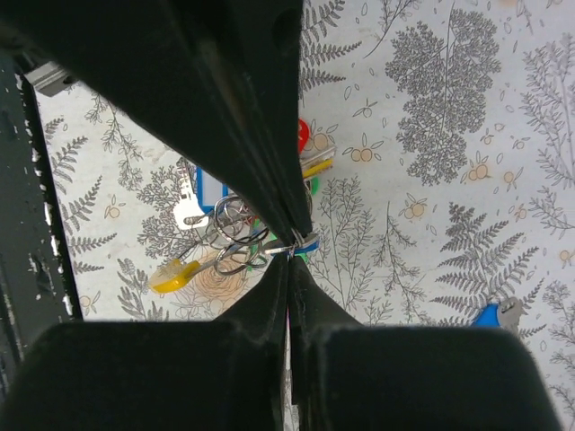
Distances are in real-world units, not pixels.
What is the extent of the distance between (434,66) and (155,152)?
8.50 inches

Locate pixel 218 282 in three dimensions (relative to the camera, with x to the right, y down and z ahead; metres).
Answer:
(-0.056, 0.049, 0.273)

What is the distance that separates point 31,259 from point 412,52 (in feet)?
1.053

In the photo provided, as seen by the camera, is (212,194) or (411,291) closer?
(212,194)

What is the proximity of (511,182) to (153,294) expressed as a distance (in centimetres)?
29.8

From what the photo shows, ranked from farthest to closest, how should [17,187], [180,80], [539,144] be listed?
[539,144] → [17,187] → [180,80]

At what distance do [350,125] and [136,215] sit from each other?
0.173 m

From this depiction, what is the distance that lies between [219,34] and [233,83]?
0.011 meters

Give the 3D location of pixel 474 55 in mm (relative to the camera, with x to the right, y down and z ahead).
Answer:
(139, -124, 263)

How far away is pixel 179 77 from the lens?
6.6 cm

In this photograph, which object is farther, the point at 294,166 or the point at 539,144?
the point at 539,144

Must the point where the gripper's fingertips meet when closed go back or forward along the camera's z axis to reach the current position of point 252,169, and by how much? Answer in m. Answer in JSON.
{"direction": "back", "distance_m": 0.052}

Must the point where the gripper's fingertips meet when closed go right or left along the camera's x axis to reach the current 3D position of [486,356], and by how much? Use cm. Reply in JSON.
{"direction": "right", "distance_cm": 1.9}

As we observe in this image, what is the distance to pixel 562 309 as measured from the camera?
304 millimetres

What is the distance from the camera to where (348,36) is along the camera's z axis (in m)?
0.253

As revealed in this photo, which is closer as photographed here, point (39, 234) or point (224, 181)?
point (224, 181)

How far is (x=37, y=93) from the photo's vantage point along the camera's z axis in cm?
24.0

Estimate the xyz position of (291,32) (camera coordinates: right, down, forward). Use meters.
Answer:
(0.000, -0.040, 0.074)

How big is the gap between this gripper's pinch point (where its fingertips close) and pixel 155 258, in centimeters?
15.4

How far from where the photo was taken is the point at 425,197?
277mm

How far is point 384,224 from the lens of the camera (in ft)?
0.911

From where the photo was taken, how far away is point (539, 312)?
30.2 cm

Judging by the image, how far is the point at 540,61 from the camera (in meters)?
0.269

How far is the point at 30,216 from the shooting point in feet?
0.827

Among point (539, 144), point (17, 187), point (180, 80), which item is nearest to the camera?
point (180, 80)

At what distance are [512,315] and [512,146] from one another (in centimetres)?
14.2

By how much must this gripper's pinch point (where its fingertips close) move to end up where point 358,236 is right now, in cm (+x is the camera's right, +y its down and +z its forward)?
(5.4, -0.5, 12.8)
